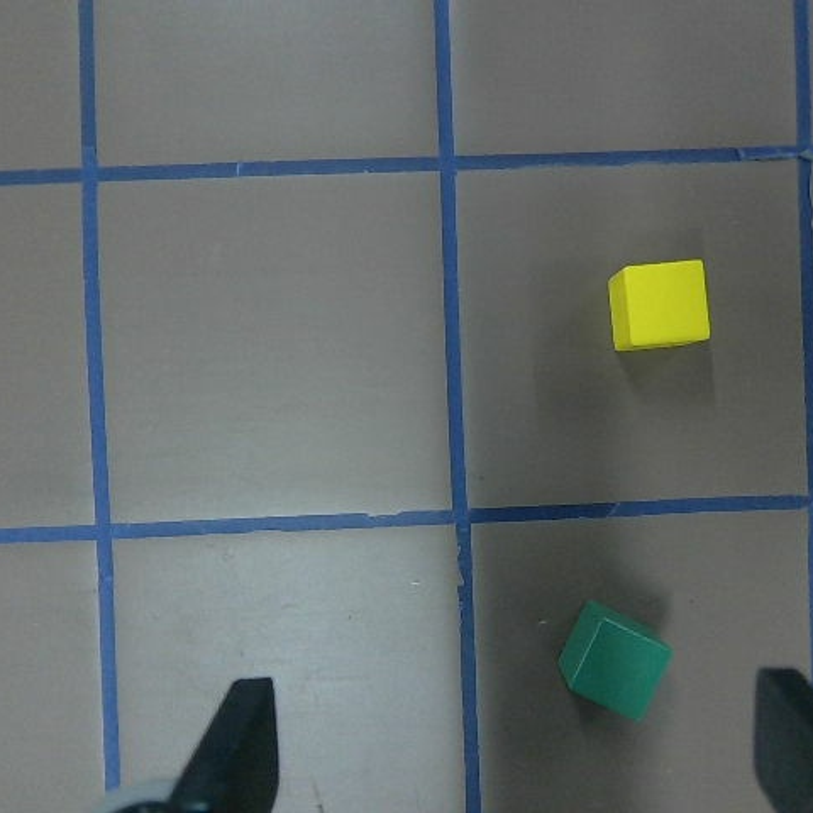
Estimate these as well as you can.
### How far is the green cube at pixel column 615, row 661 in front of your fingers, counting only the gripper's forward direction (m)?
0.308 metres

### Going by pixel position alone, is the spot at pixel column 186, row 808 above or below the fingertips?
below

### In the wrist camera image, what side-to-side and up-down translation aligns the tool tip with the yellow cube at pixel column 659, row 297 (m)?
0.115 metres right; 0.089 metres up

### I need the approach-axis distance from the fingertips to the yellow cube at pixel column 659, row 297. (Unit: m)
0.335 metres

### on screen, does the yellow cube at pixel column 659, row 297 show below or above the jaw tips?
above

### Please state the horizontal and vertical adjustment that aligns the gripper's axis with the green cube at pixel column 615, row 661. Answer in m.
0.087 metres right; 0.132 metres down

